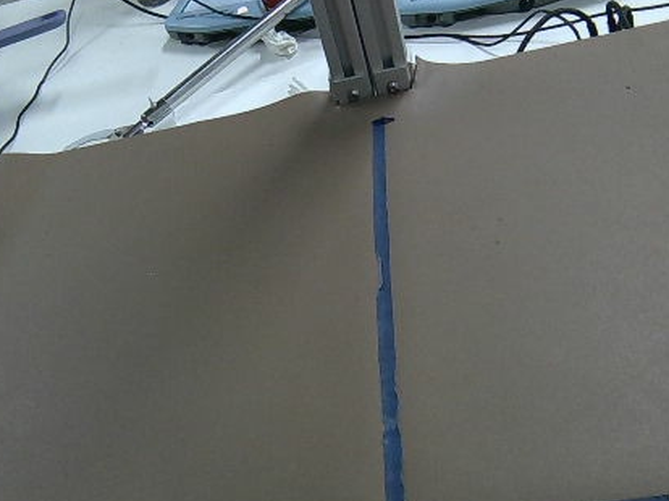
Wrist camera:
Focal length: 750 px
**What's the 3D distance pixel [231, 209] to pixel [500, 477]?**
Estimated: 29.8 cm.

**Give me the depth of pixel [608, 328].**
Roughly 40.4 cm.

**Estimate the distance between the camera and pixel [31, 304].**
The depth is 54.9 cm.

**Please identify which of pixel [91, 488] and pixel [231, 209] is nearest the camera.**
Going with pixel [91, 488].

**is pixel [185, 29] closer than 42 cm to the camera**
no

**From pixel [31, 304], how far is pixel [185, 29]?**
Best guess: 55.6 cm.

